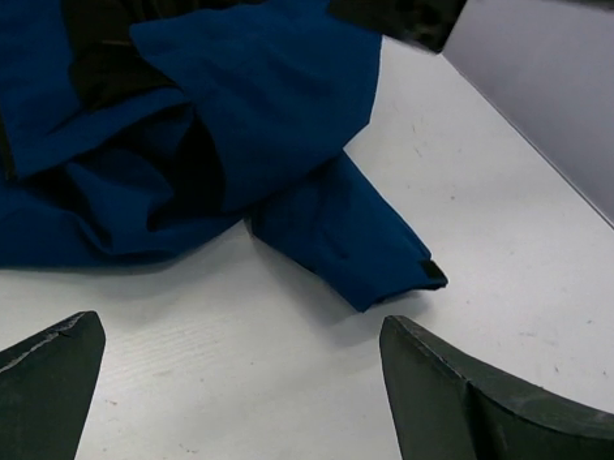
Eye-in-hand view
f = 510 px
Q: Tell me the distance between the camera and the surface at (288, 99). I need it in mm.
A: 420 millimeters.
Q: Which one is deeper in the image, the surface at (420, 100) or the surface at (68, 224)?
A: The surface at (420, 100) is farther.
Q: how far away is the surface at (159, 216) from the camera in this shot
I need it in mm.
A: The surface at (159, 216) sits about 358 millimeters away.
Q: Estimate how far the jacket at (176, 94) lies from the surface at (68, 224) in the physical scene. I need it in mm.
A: Around 112 millimeters.
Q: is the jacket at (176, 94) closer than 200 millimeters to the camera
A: No.
